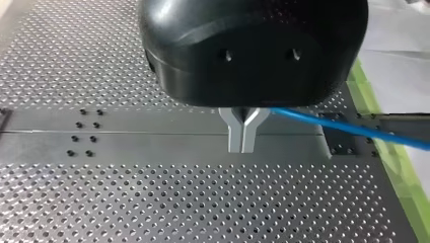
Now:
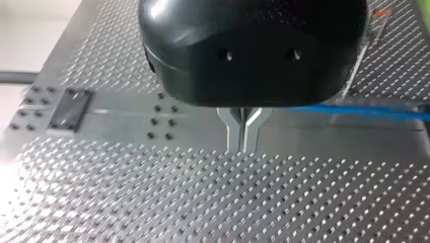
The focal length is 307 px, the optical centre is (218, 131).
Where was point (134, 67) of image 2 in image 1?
[57, 83]
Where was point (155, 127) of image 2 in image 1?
[75, 144]
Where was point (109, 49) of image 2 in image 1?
[31, 65]
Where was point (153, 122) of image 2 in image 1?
[73, 139]
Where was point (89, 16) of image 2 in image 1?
[11, 32]
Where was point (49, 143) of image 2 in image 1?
out of view
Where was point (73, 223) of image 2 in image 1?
out of view
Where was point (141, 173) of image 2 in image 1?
[60, 192]
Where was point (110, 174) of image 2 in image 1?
[26, 195]
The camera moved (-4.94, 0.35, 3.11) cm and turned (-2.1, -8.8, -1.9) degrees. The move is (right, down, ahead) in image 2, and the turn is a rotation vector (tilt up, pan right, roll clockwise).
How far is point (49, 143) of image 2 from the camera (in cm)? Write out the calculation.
In image 1: out of view, so can't triangulate
Estimated depth ≈ 51.5 cm
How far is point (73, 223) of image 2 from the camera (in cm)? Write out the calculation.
In image 1: out of view, so can't triangulate
Estimated depth ≈ 43.5 cm
